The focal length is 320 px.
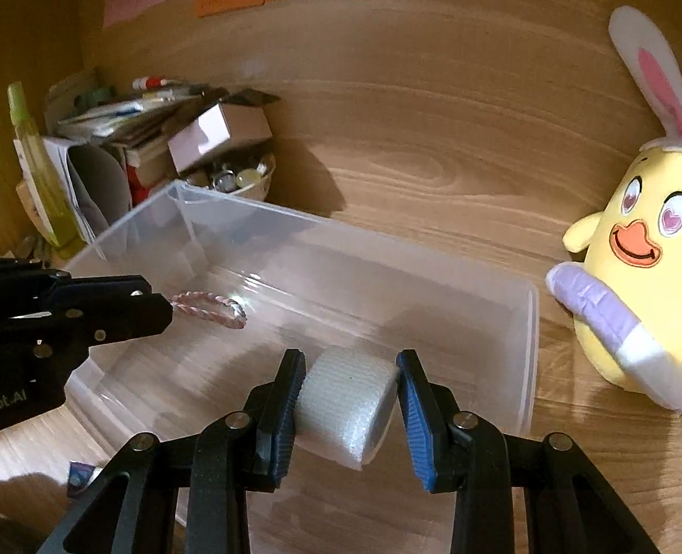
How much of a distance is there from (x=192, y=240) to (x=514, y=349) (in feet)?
0.804

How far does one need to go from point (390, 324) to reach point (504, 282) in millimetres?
86

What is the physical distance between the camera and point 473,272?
15.7cm

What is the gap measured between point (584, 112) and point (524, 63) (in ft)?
0.204

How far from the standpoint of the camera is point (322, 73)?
24.3cm

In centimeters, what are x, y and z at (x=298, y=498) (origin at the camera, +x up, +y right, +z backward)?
(-11.5, -2.3, -13.7)

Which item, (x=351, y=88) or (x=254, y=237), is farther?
(x=351, y=88)

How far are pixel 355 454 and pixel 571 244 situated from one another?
0.862 feet

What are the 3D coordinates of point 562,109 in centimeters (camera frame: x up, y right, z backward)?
(13.4, 17.4, -18.5)

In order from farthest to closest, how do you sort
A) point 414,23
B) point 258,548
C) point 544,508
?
point 414,23
point 258,548
point 544,508

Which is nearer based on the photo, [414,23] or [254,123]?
[414,23]

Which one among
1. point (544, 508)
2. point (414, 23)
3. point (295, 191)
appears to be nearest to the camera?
point (544, 508)

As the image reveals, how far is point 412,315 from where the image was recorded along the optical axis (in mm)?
199

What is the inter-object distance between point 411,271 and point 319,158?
17.9cm

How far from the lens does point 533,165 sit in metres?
0.227

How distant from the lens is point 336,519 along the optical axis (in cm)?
12.9

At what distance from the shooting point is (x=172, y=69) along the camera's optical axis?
276mm

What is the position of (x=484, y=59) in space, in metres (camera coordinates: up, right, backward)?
(0.168, 0.109, -0.188)

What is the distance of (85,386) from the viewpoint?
170 millimetres

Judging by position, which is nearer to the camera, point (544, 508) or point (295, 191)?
point (544, 508)

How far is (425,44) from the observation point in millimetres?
198

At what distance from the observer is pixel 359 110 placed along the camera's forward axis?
255mm

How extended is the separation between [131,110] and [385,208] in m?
0.259
